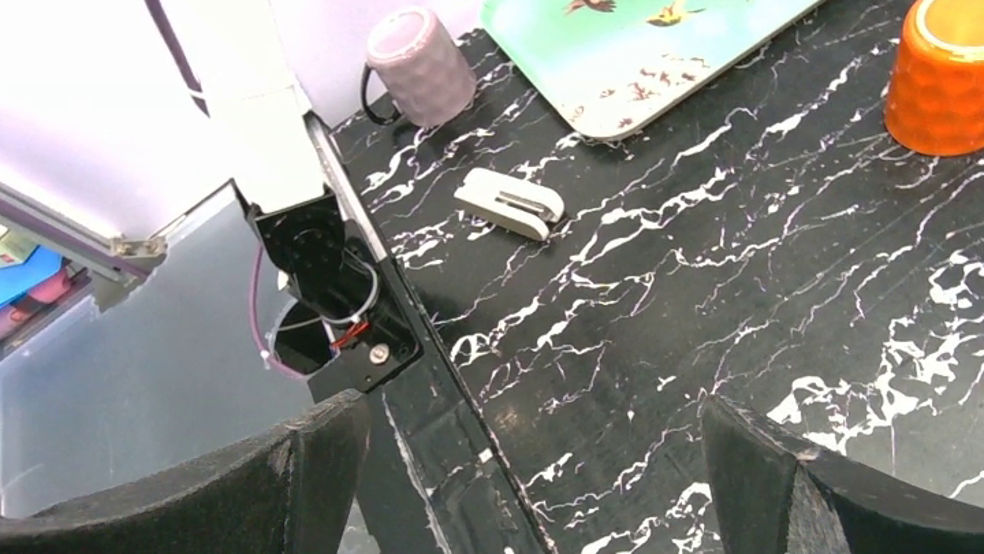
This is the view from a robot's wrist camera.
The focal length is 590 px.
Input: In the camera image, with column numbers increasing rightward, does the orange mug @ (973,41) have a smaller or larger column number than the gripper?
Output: Larger.
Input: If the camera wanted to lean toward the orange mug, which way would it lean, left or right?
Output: Right.
